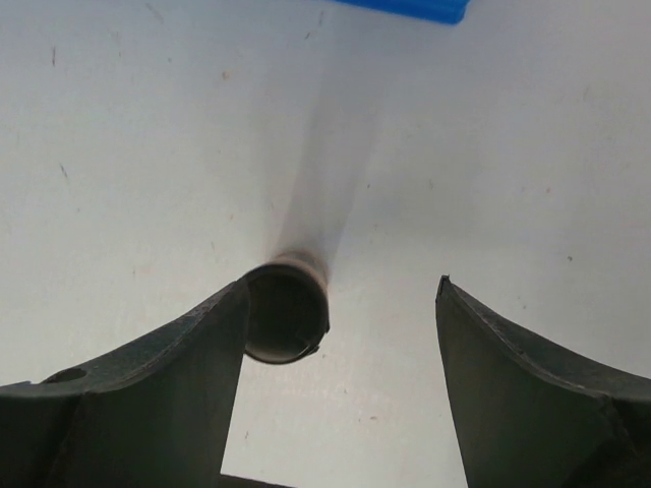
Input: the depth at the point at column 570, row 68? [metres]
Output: 0.269 metres
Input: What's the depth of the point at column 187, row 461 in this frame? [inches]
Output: 3.6 inches
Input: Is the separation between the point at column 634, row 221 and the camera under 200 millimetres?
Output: no
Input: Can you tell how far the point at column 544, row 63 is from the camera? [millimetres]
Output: 270 millimetres
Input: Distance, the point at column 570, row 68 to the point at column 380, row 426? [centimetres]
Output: 25.9 centimetres
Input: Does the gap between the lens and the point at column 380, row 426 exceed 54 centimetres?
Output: no
